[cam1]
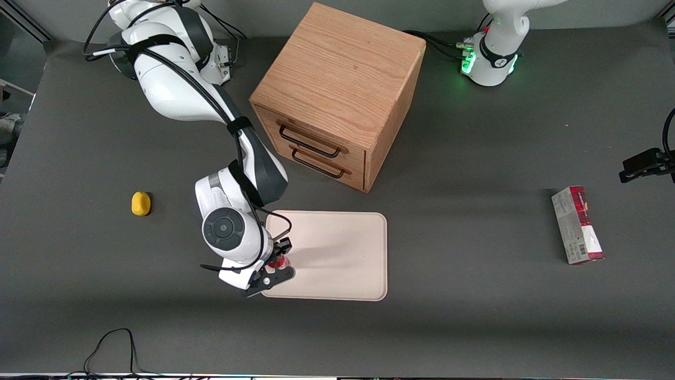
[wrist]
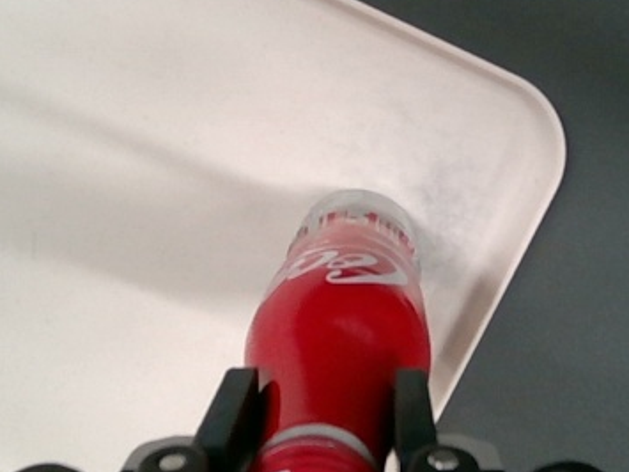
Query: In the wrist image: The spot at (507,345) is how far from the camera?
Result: 12 in.
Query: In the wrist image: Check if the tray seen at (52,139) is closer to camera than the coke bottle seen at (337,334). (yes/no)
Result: No.
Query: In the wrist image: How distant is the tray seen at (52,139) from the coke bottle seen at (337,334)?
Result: 7 in.
